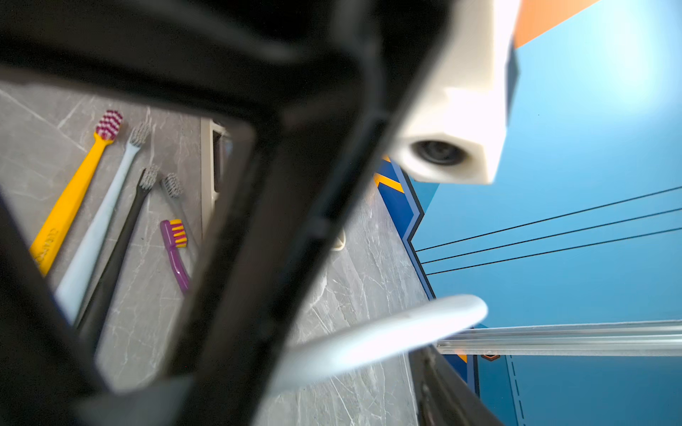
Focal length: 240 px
Q1. remaining fingertip advance to the yellow toothbrush seen at (50, 237) in cm? No need to be exact.
A1. 7 centimeters

Q2. After a 5.7 centimeters push forward along its pointing axis, is the end effector still shy of the purple toothbrush seen at (173, 235)?
A2. Yes

Q3. Would a 30 centimeters advance of the TCP along its approach vector fall short of the grey toothbrush seen at (171, 185)?
A3. No

Q4. Is the gap between the fingertips and the black toothbrush seen at (91, 326) smaller than 30 centimeters?
A4. Yes

Q5. How far is the purple toothbrush seen at (173, 235) laterally from where the fingertips are in cm? No need to be exact.
A5. 14 centimeters to the left

Q6. Where does the yellow toothbrush seen at (50, 237) sit laterally compared with the fingertips in cm? No need to be exact.
A6. 19 centimeters to the left

Q7. How far to the left or right of where the gripper is pointing is the grey toothbrush seen at (171, 185) in cm? No need to be exact.
A7. 15 centimeters to the left

